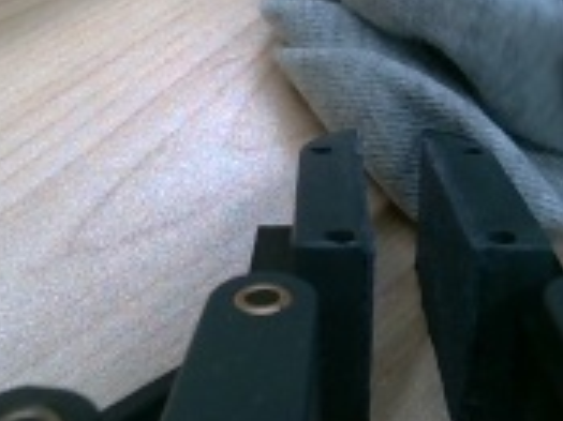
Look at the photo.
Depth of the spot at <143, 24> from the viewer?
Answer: 13.0 centimetres
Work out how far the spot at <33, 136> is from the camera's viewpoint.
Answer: 11.7 centimetres
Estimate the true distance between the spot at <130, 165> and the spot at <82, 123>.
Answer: 1.2 centimetres
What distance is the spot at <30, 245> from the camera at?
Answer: 10.9 centimetres
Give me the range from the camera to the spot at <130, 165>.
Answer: 11.6 centimetres
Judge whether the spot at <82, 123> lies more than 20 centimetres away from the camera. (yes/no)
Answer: No
